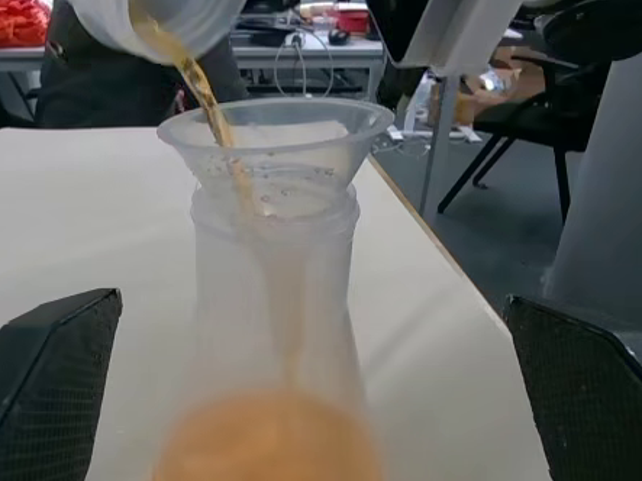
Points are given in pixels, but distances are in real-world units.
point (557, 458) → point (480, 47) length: 142mm
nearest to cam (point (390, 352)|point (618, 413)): Point (618, 413)
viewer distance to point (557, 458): 85mm
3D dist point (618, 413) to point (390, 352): 269mm
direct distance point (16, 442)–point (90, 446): 20mm
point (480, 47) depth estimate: 189mm
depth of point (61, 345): 70mm
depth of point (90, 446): 77mm
